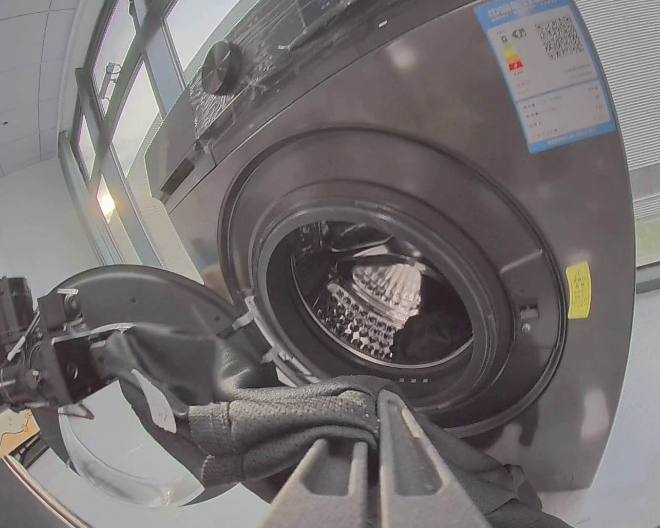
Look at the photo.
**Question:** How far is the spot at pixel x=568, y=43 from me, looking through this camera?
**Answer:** 3.7 inches

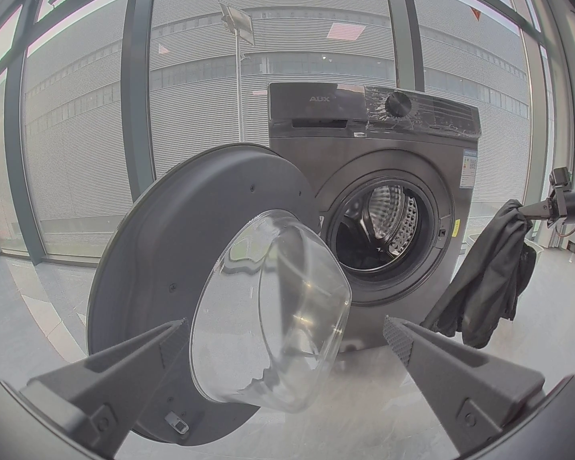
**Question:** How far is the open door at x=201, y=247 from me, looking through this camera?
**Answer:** 6.9 inches

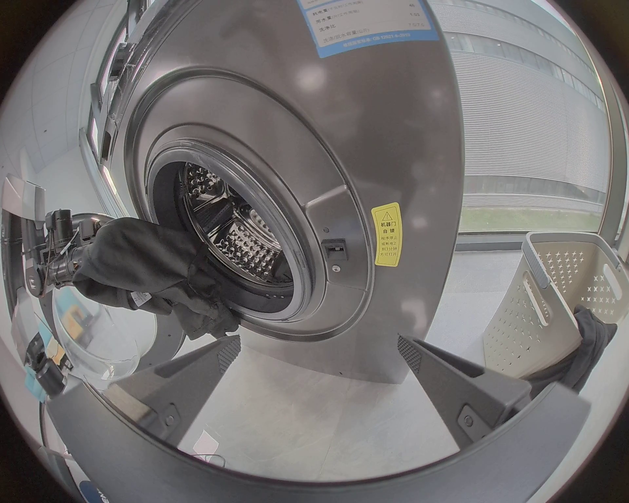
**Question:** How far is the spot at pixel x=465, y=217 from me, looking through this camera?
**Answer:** 24.6 inches

